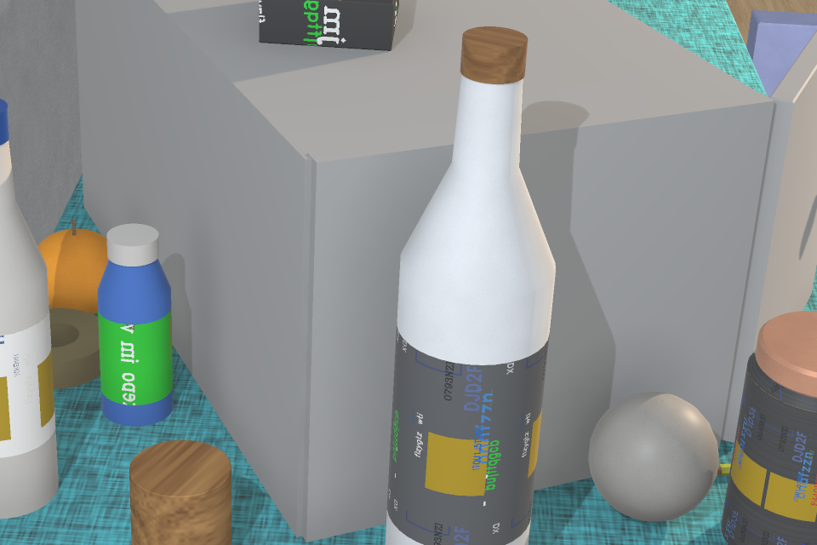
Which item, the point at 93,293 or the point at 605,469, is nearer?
the point at 605,469

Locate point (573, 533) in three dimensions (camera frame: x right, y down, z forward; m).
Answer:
(0.092, 0.146, 0.949)

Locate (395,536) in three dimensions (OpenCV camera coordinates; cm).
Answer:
(-0.7, 13.7, 88.2)

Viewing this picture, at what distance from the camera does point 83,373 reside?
1.060 metres

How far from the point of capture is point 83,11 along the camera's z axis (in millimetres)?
1196

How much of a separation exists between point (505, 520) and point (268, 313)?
172mm

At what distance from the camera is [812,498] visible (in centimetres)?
88.8

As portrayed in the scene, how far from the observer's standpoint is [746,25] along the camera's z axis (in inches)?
182.29

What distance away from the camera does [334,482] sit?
919mm

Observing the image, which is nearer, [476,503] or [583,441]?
[476,503]

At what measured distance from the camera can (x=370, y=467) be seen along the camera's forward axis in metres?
0.925

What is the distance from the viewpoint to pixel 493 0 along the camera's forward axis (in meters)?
1.062

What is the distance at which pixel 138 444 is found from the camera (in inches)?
39.63

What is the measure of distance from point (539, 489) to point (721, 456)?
0.398ft

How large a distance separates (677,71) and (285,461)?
1.019 ft

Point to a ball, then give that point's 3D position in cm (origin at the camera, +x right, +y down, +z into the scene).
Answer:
[653, 456], at (13.2, 10.0, 92.0)

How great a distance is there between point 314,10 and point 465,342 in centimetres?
25.2

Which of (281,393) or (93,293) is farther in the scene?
(93,293)
